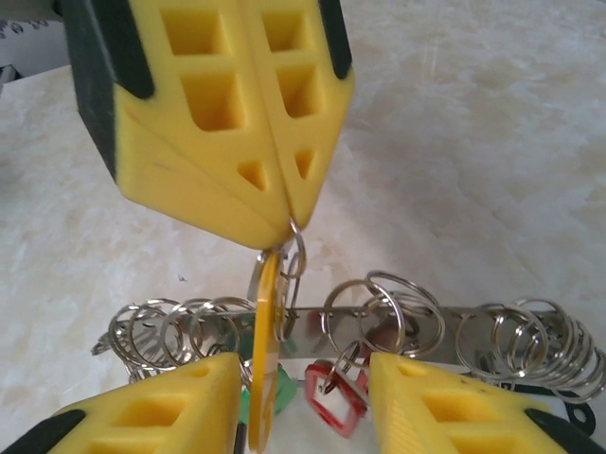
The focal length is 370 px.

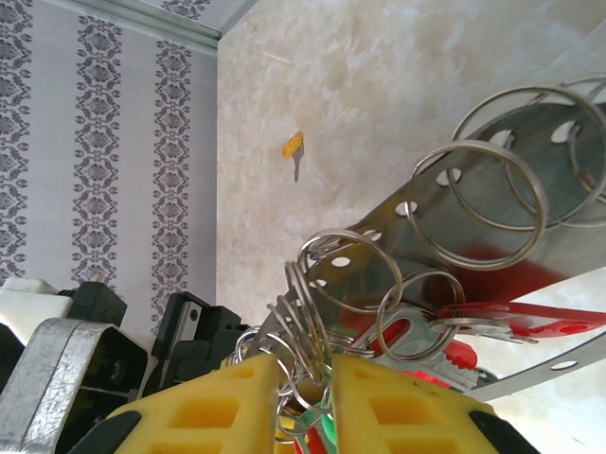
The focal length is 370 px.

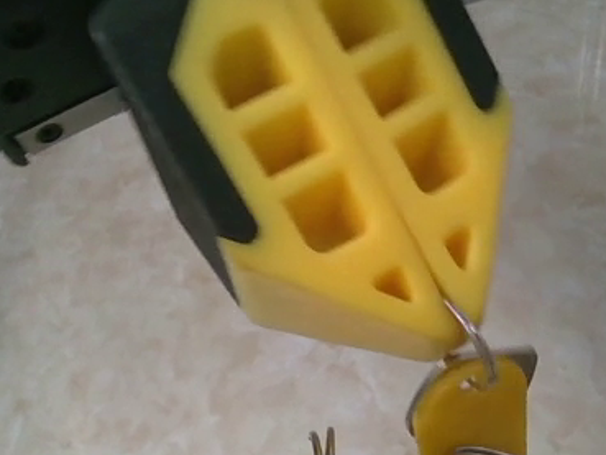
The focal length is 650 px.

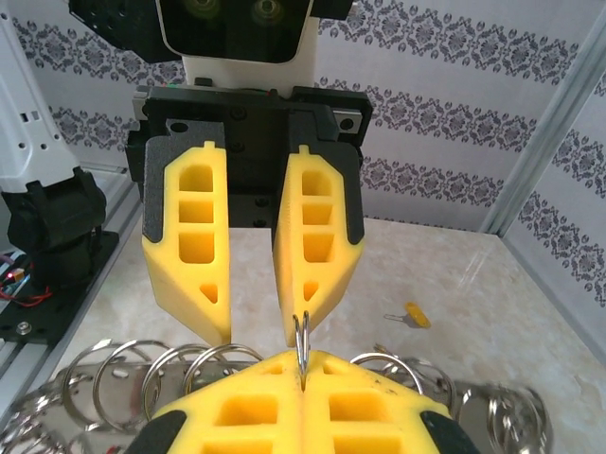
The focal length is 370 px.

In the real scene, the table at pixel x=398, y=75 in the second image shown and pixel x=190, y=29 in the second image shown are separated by 21.7 inches, point to point.
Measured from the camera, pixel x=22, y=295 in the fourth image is 17.0 inches away.
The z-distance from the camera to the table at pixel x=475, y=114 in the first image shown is 12.9 inches.
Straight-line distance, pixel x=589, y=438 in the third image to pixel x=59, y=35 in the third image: 12.4 inches.
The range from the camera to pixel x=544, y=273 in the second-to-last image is 16.1 inches.
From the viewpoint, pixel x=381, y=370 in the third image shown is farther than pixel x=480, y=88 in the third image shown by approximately 10.9 inches.
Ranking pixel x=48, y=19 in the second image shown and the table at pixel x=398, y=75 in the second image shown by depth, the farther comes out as pixel x=48, y=19 in the second image shown.
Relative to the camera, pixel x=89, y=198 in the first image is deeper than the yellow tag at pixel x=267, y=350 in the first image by 9.7 inches.
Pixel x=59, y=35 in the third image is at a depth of 4.5 inches.
